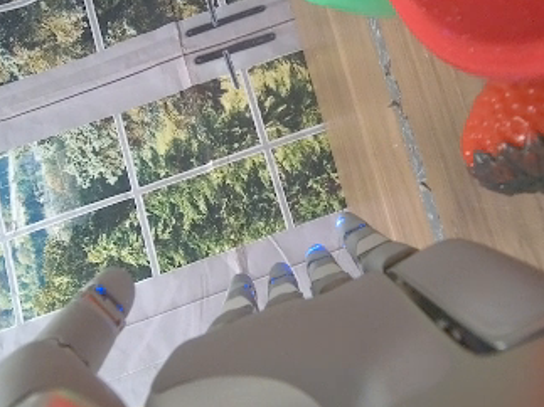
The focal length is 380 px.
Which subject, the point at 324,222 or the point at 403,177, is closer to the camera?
the point at 403,177

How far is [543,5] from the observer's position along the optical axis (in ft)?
0.296

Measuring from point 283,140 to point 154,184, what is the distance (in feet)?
0.641

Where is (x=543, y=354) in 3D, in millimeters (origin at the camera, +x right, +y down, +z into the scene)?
(36, 19, 51)

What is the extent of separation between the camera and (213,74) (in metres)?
0.559

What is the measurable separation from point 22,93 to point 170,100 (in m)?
0.227

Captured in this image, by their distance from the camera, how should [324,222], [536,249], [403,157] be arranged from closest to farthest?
1. [536,249]
2. [403,157]
3. [324,222]

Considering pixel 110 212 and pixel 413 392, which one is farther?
pixel 110 212

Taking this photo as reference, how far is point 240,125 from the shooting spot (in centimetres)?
55.0

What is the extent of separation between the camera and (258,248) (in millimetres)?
525

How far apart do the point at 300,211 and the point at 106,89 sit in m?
0.333

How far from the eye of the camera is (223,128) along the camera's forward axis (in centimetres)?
55.0

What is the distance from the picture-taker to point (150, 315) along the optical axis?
1.675 feet

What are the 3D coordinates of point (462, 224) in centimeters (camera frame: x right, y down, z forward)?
(11.4, 1.2, 22.8)

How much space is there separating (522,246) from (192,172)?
17.17 inches

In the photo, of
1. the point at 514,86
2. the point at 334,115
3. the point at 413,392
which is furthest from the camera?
the point at 334,115

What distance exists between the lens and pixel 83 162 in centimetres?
54.5

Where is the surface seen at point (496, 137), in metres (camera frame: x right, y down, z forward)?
(0.070, -0.019, 0.120)

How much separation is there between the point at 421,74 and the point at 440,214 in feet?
0.278

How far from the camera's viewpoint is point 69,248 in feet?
1.723

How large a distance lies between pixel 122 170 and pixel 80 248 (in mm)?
116

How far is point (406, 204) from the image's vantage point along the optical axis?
0.309 m

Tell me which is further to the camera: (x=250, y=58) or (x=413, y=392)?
(x=250, y=58)
